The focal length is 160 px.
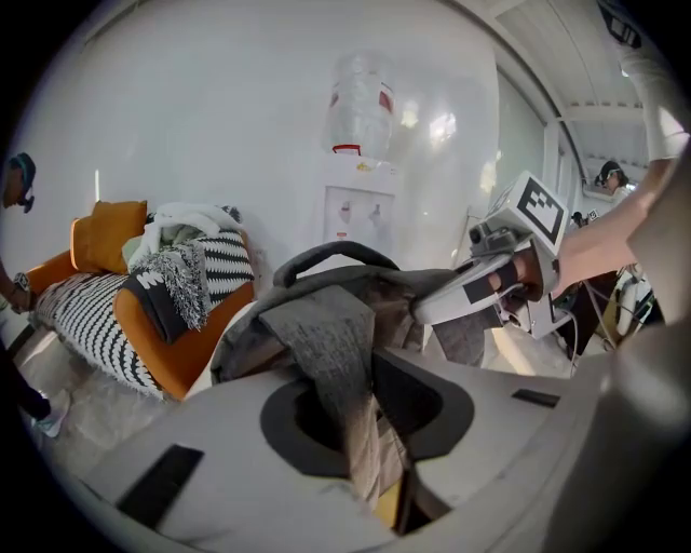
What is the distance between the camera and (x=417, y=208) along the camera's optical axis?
85.5 cm

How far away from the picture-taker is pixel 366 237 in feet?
1.821

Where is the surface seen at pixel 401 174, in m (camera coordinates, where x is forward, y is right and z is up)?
(0.478, 0.159, 0.329)

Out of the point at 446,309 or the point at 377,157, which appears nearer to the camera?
the point at 446,309

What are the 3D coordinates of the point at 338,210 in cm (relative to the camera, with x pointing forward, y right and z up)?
(48.6, -4.4, 19.9)

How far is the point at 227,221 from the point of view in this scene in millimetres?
502

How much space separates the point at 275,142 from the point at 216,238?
1.607ft

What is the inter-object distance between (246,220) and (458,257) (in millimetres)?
1319

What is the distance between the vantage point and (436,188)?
0.829 m

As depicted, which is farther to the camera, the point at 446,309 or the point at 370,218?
the point at 370,218

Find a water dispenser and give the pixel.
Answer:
(358, 211)

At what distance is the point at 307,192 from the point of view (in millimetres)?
679

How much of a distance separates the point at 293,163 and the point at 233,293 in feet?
1.959

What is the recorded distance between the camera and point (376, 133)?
454 mm

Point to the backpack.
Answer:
[356,284]

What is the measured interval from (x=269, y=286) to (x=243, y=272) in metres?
0.284

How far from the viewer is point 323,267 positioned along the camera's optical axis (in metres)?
0.555

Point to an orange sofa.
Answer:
[160, 344]

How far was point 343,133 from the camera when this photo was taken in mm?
449

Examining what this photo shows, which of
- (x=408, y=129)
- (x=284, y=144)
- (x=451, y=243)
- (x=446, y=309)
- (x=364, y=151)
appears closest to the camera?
(x=446, y=309)
